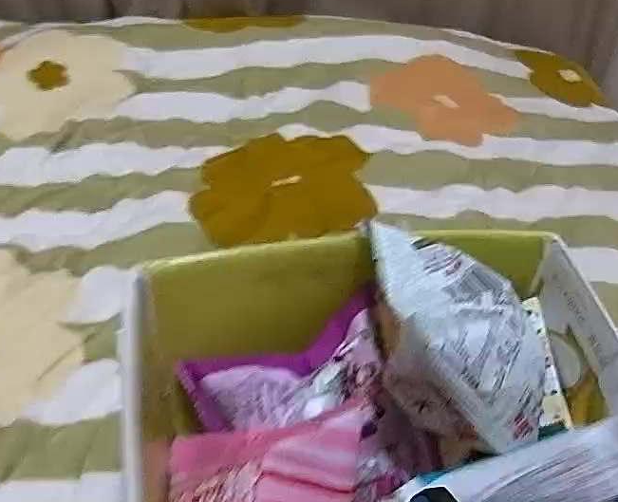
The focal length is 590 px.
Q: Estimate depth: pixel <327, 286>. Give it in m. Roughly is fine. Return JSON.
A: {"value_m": 0.32}
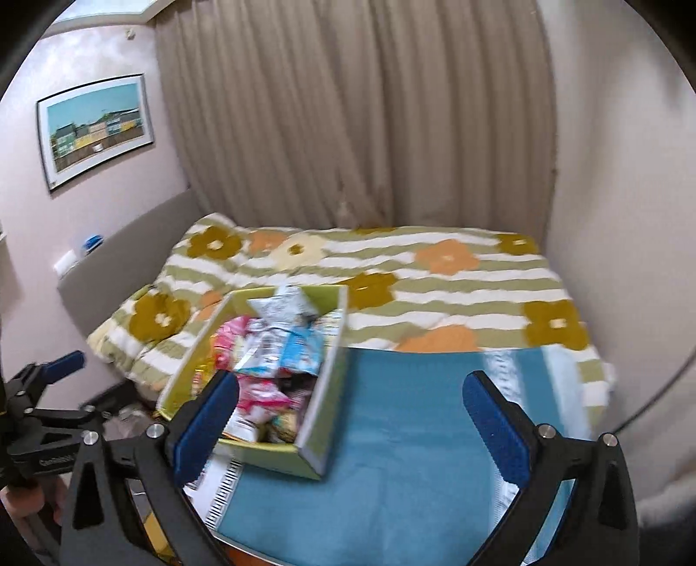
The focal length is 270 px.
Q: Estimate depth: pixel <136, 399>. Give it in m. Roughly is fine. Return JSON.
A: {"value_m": 0.95}
